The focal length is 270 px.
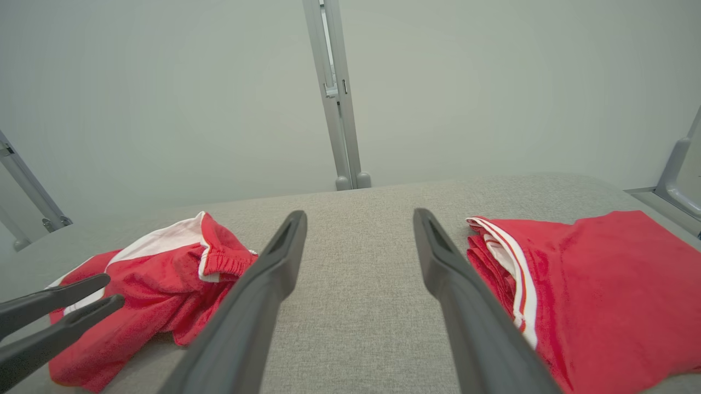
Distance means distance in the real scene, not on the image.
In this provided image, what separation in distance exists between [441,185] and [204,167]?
0.659 meters

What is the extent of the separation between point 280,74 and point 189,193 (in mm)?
457

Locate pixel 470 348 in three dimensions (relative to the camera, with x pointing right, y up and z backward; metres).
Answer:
(0.027, -0.035, -0.061)

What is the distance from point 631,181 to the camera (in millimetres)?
759

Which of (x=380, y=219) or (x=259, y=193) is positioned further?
(x=259, y=193)

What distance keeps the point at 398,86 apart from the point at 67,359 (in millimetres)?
692

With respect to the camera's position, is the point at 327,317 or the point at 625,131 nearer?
the point at 327,317

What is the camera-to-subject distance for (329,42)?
614 mm

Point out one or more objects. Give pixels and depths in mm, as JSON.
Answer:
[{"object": "garment", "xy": [165, 273], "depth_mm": 234}]

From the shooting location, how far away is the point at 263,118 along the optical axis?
69.6 centimetres

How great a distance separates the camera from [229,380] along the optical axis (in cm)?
5.3

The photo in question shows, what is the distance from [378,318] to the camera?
0.752ft

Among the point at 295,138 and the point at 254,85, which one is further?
the point at 295,138

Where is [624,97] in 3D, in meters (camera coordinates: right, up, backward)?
(0.686, 0.250, -0.645)

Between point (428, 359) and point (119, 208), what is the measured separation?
1023 millimetres

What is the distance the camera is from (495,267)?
0.240m

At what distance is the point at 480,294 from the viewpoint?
7.1 centimetres

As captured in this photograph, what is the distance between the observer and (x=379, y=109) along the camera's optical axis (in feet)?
2.244
